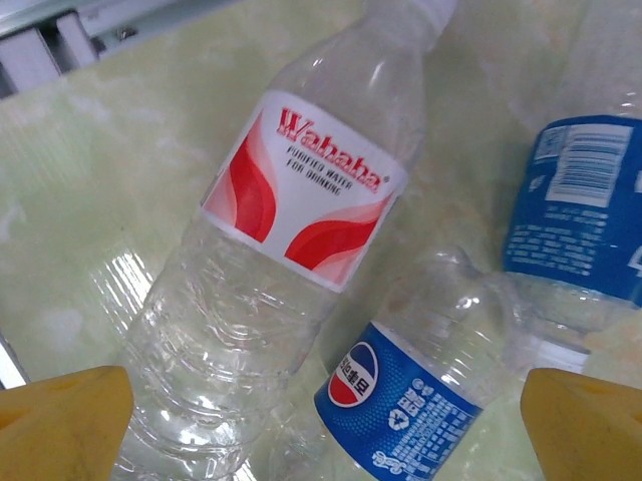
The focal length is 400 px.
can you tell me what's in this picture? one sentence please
three clear plastic bottles with labels are lying on a pale greenish surface, with two yellow gripper fingers poking in at the bottom corners.

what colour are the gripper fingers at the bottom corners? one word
yellow

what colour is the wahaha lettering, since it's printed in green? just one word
red

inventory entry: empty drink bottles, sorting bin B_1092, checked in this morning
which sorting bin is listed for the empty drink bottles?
the listed sorting bin is B_1092.

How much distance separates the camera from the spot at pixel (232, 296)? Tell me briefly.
I'd say 13.1 cm.

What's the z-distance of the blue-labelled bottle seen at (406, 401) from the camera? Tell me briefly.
Somewhere near 14.2 cm.

